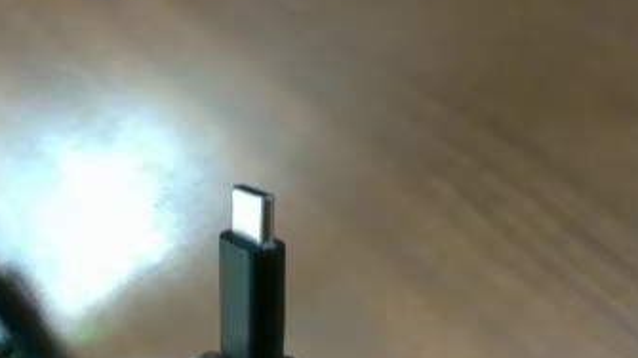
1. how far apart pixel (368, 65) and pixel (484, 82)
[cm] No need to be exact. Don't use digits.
Seven centimetres
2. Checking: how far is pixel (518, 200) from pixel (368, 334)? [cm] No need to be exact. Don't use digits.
Twelve centimetres
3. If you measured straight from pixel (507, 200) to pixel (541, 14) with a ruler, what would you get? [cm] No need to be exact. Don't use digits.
Ten centimetres
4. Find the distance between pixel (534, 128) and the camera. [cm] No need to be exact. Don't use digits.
Thirty-three centimetres
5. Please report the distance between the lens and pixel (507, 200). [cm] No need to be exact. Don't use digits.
Thirty-four centimetres
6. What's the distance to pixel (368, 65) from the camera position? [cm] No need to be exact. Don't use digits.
Thirty-seven centimetres
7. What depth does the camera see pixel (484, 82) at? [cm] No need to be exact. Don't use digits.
Thirty-four centimetres
